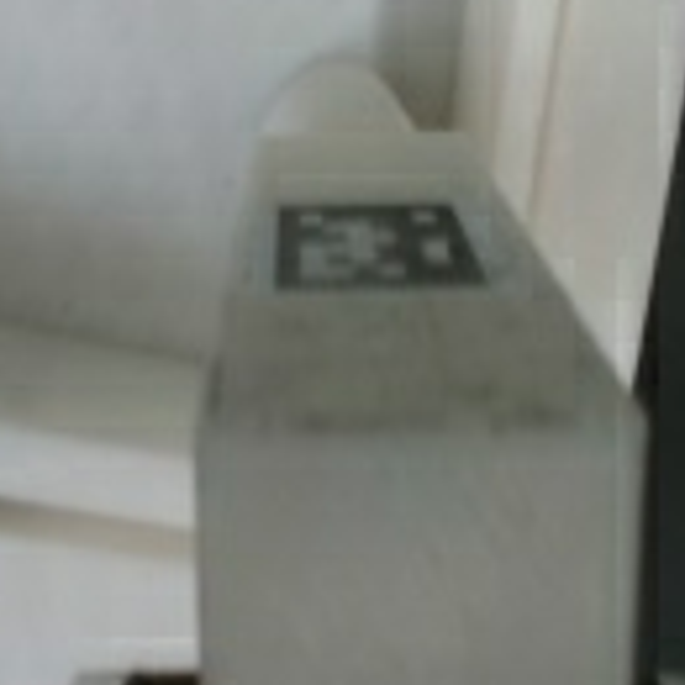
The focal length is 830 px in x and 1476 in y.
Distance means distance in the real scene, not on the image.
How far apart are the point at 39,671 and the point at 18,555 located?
12 millimetres

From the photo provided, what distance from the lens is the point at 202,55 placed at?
0.463 ft

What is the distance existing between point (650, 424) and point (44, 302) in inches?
4.66

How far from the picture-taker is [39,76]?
0.14 meters

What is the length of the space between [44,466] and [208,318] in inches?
1.35

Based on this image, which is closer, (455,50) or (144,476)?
(144,476)

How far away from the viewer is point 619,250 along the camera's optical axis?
131 mm

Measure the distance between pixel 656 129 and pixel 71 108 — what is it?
9.5cm

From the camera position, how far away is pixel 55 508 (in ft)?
0.41

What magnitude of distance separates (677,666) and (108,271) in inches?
5.05

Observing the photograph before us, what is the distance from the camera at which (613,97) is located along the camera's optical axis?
127mm

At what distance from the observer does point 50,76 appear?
5.44 inches

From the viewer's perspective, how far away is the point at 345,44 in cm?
14.5

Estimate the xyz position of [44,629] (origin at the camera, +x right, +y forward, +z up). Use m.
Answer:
(-0.046, 0.130, -0.025)

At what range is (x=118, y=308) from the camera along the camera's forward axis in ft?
0.48

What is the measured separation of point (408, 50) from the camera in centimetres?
14.6

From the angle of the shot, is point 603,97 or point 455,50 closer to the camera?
point 603,97

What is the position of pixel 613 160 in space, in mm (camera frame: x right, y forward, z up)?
(42, 129, 16)

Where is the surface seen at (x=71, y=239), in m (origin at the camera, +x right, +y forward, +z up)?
(-0.047, 0.144, 0.010)
